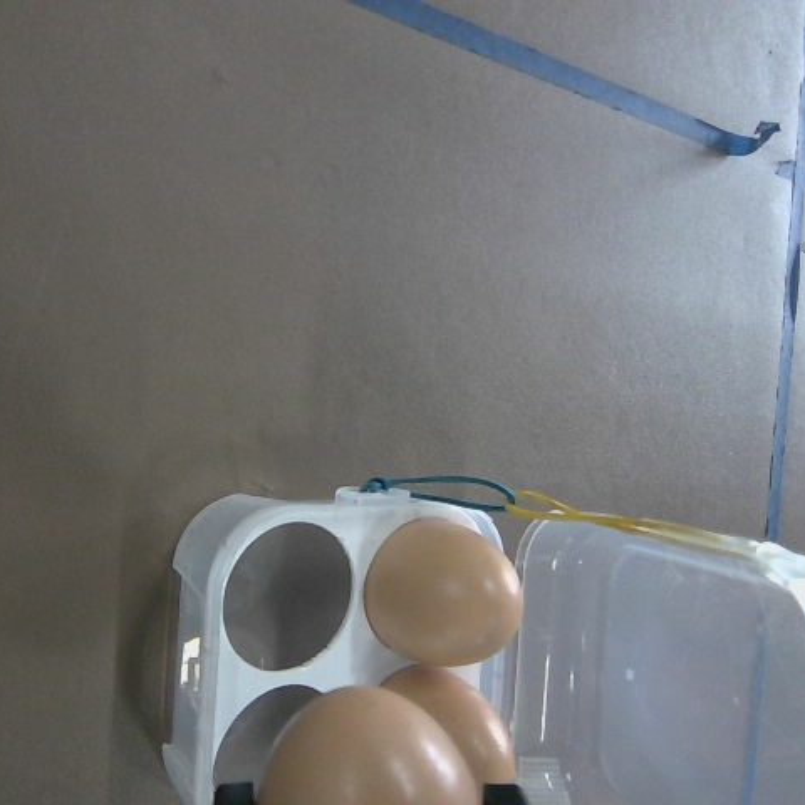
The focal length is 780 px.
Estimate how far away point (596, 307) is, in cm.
32.4
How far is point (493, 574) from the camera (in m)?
0.23
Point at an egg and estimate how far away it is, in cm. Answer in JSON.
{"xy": [441, 594], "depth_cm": 22.2}
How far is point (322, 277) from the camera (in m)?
0.26
